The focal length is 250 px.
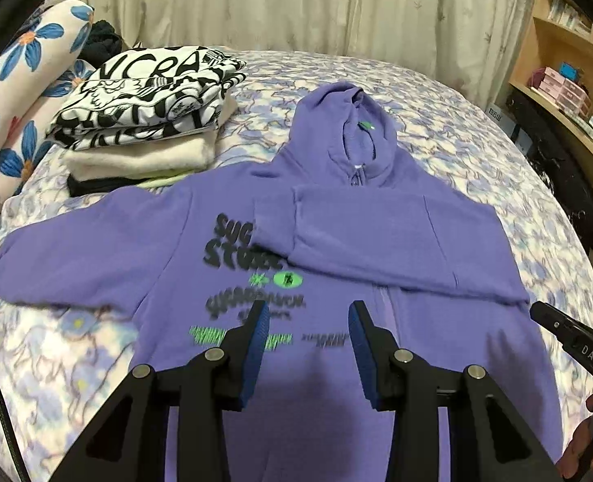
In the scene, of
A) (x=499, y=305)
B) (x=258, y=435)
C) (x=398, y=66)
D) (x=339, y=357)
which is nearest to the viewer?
(x=258, y=435)

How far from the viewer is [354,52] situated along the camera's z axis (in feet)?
3.189

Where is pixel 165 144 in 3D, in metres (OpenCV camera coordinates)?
(-0.187, -0.138, 0.303)

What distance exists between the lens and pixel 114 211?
10.34 inches

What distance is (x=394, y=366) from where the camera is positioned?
6.8 centimetres

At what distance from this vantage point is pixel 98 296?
189mm

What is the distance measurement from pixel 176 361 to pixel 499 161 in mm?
812

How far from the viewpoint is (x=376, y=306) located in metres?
0.233

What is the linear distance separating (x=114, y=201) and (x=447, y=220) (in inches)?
18.24

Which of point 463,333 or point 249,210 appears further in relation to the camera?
point 249,210

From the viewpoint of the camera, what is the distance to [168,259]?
0.233m

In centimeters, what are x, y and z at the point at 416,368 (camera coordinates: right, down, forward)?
(3.7, 4.0, 6.5)

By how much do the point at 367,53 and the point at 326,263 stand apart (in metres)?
1.249

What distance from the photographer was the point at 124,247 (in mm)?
235

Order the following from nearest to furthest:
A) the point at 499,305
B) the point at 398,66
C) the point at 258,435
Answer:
the point at 258,435
the point at 499,305
the point at 398,66

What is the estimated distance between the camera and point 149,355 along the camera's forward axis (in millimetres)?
172

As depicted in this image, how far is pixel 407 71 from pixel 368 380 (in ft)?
4.050

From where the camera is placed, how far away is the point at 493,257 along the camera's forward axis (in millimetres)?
278

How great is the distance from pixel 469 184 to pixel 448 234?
0.212 metres

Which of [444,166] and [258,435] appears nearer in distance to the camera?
[258,435]

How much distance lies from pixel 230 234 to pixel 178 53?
1.294 ft

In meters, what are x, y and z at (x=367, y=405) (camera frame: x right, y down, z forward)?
(0.057, 0.136, 0.169)

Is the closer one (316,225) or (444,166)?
(316,225)
